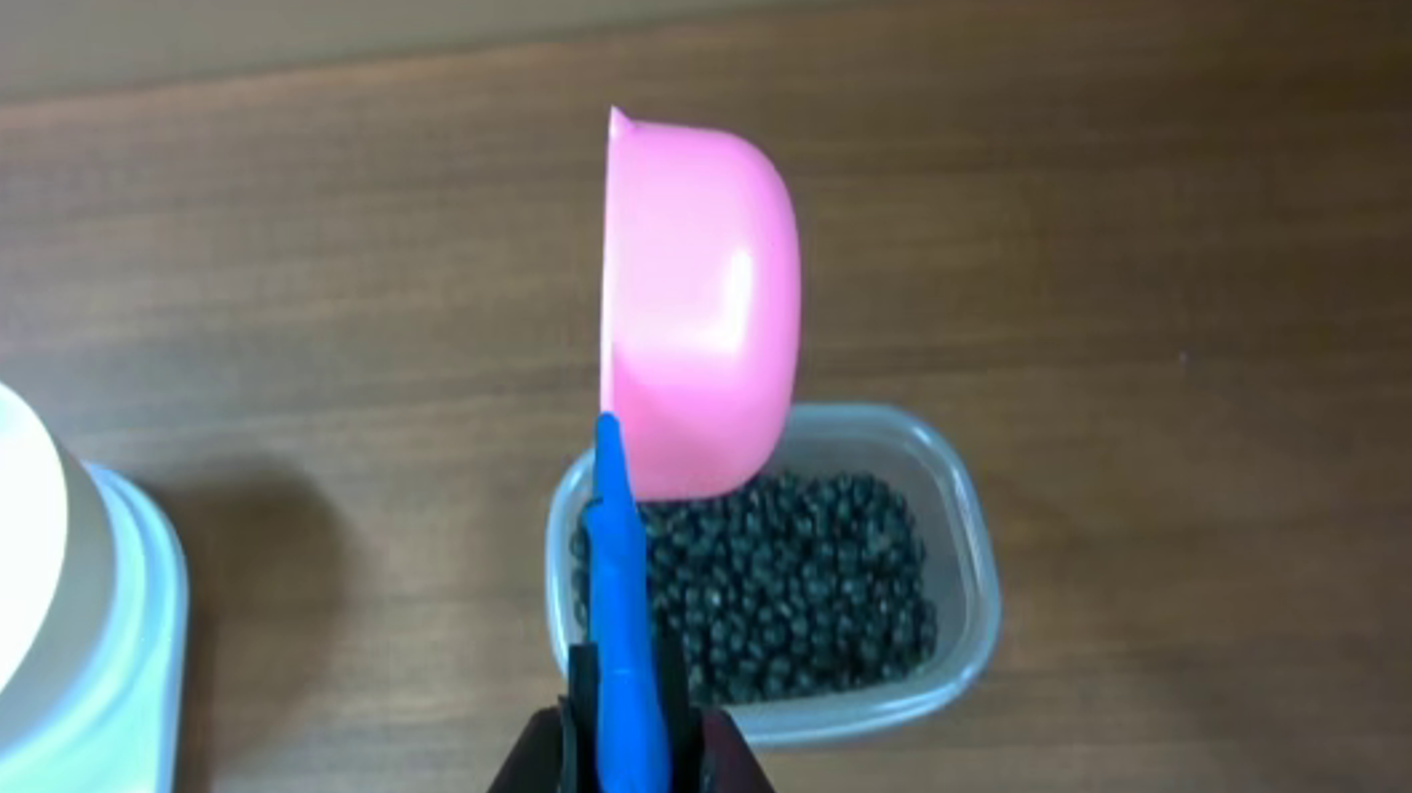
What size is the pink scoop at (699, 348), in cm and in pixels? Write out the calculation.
Physical span ≈ 6.0 cm
Opposite edges: (694, 497), (707, 131)
Span in the image = sqrt((707 - 694)^2 + (497 - 131)^2) = 366 px
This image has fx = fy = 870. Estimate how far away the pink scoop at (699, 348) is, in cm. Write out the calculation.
Depth = focal length * physical span / span in the image = 870 * 6.0 / 366 = 14.3 cm
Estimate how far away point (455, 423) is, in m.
0.424
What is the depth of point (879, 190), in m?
0.464
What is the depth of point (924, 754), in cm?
35.5
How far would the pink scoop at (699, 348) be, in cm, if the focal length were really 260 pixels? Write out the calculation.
Depth = focal length * physical span / span in the image = 260 * 6.0 / 366 = 4.3 cm
